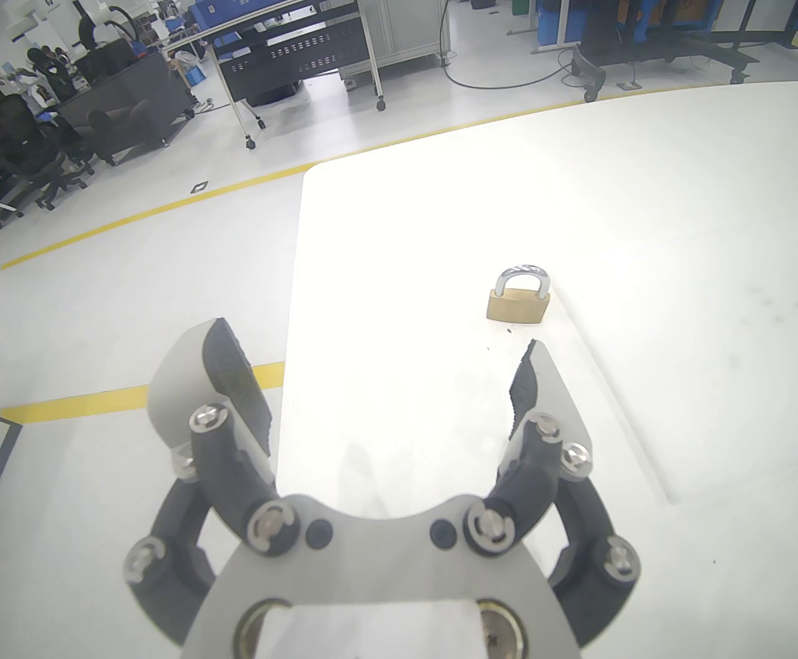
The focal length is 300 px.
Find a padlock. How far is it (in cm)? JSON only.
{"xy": [519, 303], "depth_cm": 23.7}
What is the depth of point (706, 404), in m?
0.19
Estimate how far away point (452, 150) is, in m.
0.41
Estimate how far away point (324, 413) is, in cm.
25.0
